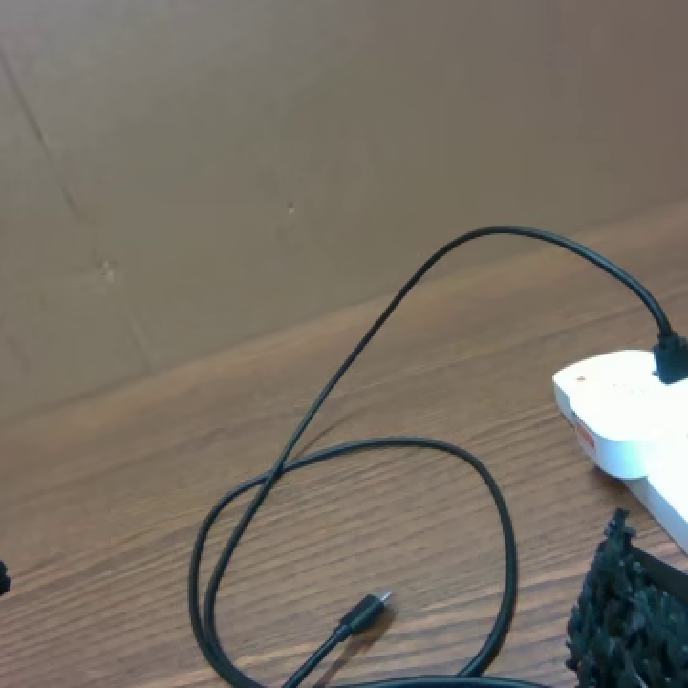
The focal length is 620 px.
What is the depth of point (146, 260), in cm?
61.5
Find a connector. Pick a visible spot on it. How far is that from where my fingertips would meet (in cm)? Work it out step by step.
Where the fingertips would meet: pixel (287, 568), depth ≈ 9.5 cm
Connector: pixel (673, 360), depth ≈ 28.8 cm
Ahead = object depth − fingertip depth = 28.8 − 9.5 = 19.3 cm
Right of the fingertips ≈ 18.0 cm
Down from the fingertips ≈ -2.6 cm
Total distance = √(ahead² + right² + down²) = √(19.3² + 18.0² + (-2.6)²) = 26.5 cm
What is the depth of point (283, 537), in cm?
37.3
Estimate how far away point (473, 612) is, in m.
0.286
